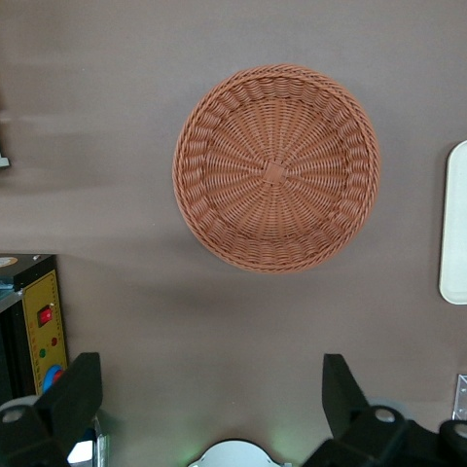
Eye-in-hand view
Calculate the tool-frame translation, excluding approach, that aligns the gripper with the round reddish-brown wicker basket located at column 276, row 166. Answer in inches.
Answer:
2.6 in to the right / 3.6 in up
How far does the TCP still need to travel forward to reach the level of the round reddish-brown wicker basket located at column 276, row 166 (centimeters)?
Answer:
around 43.3 cm
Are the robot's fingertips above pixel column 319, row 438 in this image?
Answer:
yes
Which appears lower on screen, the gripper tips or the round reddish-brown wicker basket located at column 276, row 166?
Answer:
the gripper tips
